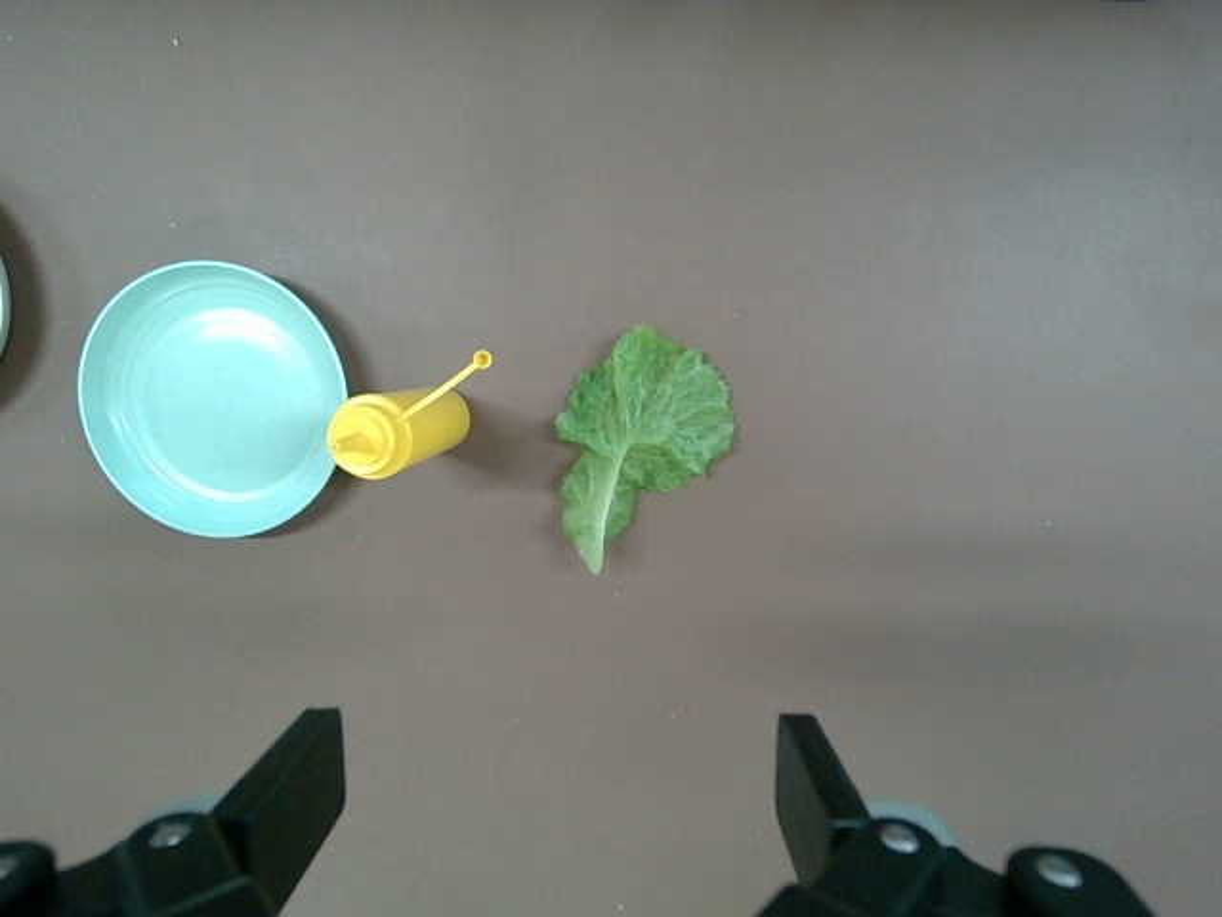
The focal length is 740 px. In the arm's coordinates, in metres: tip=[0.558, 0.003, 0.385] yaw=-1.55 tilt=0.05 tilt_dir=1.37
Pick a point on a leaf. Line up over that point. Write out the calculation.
Leaf: pixel (652, 415)
Going straight down, the gripper lands at: (621, 490)
Gap right in the picture ≈ 0.023 m
Gap up in the picture ≈ 0.054 m
Picture right, in the arm's axes = (cos(yaw), sin(yaw)) = (cos(-1.55), sin(-1.55)) = (0.021, -1.000)
Picture up, in the arm's axes = (-sin(yaw), cos(yaw)) = (1.000, 0.021)
Move = gap right × picture right + gap up × picture up = 0.023 × (0.021, -1.000) + 0.054 × (1.000, 0.021) = (0.054, -0.022) m
New position = tip + move = (0.558, 0.003) + (0.054, -0.022) = (0.612, -0.019) m
Distance to move = √(0.054² + (-0.022)²) = 0.058 m
Lined up already (within 0.02 m)? 0.058 ≥ 0.02, so no
